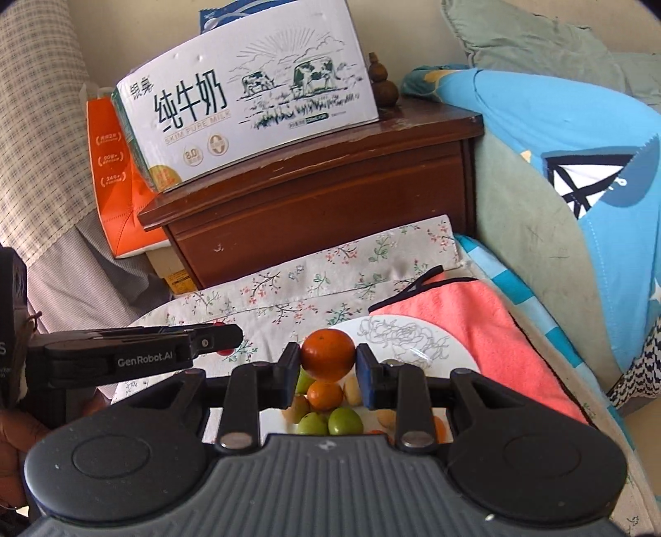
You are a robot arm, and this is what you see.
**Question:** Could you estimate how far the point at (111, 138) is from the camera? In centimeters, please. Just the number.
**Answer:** 44.3

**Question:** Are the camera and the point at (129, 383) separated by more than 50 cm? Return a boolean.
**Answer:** false

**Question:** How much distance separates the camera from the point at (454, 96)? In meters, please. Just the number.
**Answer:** 0.371

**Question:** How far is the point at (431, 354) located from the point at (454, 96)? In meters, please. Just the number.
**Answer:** 0.367

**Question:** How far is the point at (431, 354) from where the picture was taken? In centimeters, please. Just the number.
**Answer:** 26.3

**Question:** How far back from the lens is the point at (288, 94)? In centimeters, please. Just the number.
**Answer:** 35.4

